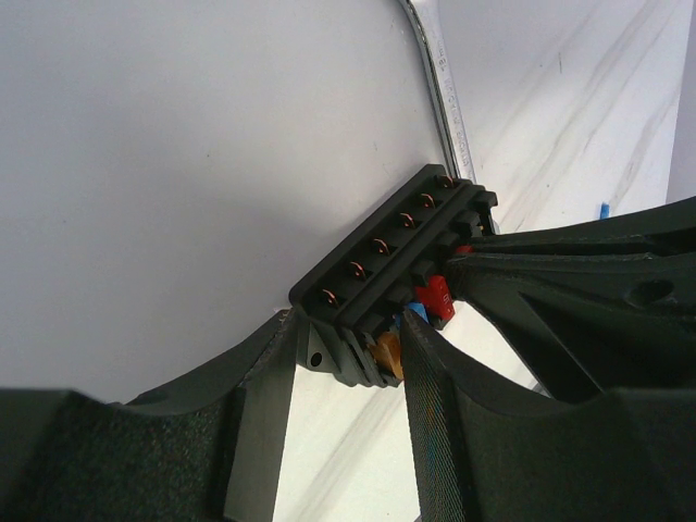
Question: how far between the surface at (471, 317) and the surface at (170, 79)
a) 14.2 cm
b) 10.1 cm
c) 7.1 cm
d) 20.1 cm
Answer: d

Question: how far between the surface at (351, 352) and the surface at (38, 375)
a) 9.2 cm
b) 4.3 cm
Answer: a

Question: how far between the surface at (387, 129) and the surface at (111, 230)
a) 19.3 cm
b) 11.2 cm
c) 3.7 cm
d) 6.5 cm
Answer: b

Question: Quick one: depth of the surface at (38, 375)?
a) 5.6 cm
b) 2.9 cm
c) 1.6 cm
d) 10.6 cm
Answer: d

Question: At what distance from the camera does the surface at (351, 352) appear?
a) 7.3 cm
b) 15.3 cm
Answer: b

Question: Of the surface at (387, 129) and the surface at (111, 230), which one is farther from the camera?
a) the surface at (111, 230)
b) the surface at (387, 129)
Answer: b

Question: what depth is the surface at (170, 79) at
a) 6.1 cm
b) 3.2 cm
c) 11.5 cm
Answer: c

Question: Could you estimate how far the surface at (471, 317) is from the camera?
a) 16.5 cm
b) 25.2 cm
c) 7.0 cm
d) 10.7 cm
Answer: b

